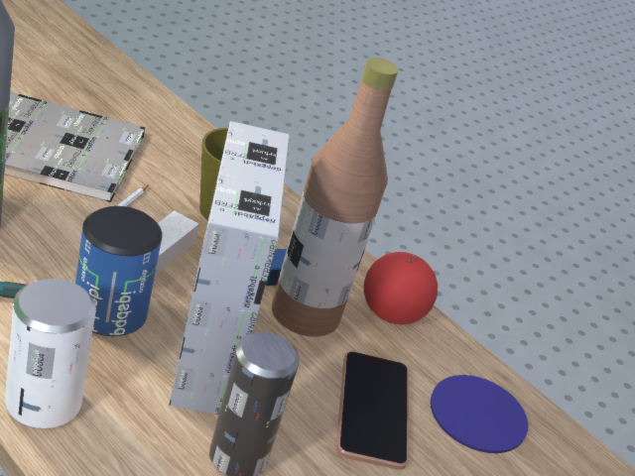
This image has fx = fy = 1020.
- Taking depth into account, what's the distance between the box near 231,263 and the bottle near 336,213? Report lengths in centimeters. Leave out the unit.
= 16.4
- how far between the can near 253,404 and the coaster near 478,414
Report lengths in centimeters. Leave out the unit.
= 29.2
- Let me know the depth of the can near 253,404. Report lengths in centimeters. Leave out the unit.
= 83.0
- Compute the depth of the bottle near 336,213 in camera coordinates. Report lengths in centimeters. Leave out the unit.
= 96.8
